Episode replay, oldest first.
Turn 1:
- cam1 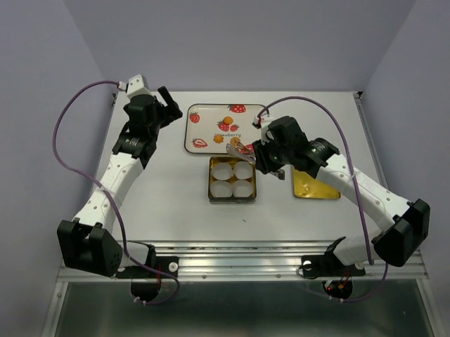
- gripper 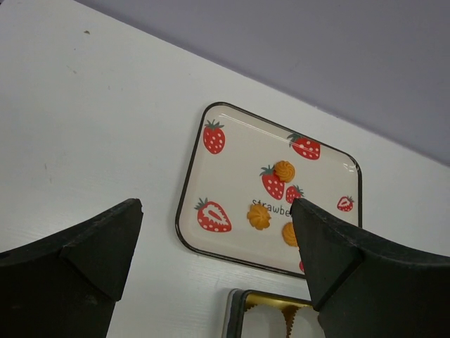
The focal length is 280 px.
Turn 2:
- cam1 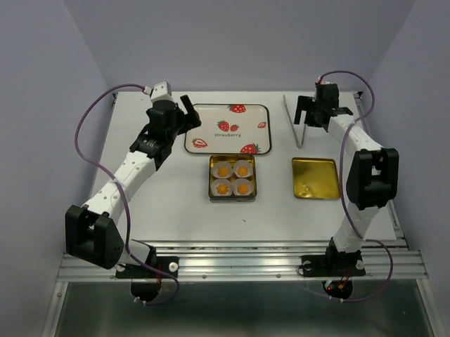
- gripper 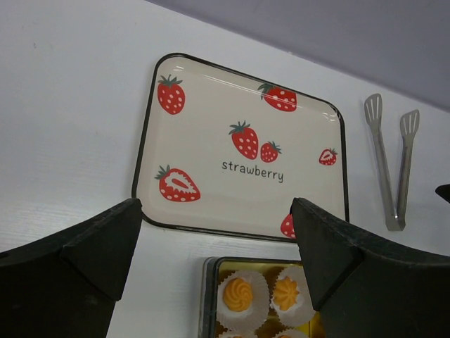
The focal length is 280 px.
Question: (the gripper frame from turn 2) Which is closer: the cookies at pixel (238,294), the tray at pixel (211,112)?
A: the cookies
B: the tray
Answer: A

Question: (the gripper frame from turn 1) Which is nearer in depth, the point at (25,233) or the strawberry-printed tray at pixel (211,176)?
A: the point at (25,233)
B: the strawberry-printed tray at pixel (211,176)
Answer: A

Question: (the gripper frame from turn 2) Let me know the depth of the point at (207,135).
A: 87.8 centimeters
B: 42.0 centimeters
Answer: B

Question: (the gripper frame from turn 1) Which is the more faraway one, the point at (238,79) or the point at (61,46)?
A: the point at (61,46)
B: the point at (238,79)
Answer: B

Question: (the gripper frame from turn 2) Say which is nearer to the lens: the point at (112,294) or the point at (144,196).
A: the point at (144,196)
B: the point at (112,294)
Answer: B

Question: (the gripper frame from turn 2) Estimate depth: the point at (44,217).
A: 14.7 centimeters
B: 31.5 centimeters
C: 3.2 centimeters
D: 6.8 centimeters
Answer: B

